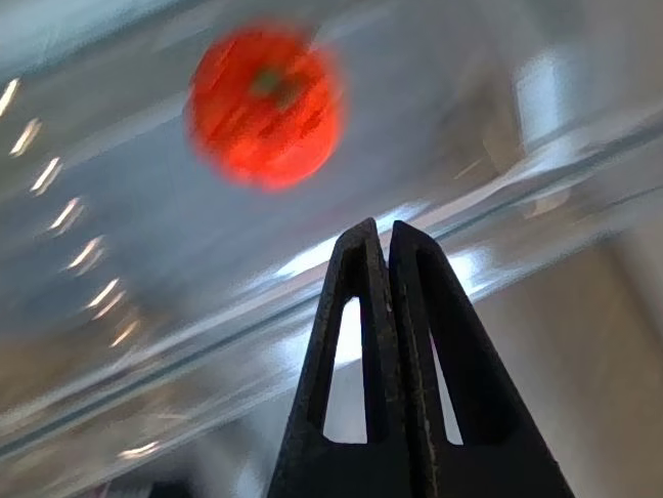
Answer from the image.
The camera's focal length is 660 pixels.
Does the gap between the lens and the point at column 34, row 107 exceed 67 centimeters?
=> No.
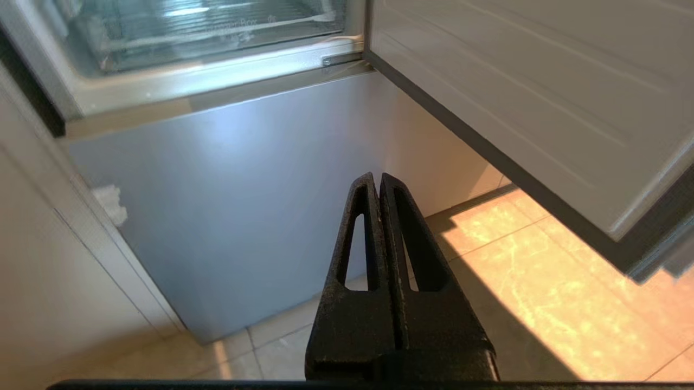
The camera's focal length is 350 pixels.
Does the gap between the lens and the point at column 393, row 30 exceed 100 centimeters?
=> No.
